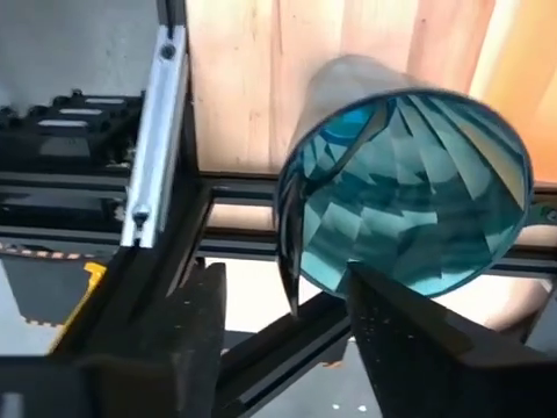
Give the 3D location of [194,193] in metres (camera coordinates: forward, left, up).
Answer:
(0.294, 0.067, 0.012)

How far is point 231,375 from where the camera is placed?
14.7 cm

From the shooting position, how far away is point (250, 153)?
0.31m

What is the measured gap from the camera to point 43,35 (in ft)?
3.57

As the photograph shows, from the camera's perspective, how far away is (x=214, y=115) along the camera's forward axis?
0.968 ft

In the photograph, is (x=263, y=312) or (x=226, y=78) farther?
(x=263, y=312)

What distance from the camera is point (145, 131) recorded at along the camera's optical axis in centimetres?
24.6

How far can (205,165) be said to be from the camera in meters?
0.32

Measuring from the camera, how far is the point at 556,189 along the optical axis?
29.3 cm

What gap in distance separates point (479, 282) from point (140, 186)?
31.2 centimetres

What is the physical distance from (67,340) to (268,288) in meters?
0.23

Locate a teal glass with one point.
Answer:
(410, 199)

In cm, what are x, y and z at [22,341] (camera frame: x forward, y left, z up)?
(195.8, 141.1, -73.3)

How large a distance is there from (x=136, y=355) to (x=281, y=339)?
117 mm

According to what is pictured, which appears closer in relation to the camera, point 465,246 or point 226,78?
point 465,246

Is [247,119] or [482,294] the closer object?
[247,119]

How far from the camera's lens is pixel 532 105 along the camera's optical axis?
27.8cm

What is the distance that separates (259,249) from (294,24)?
0.18m
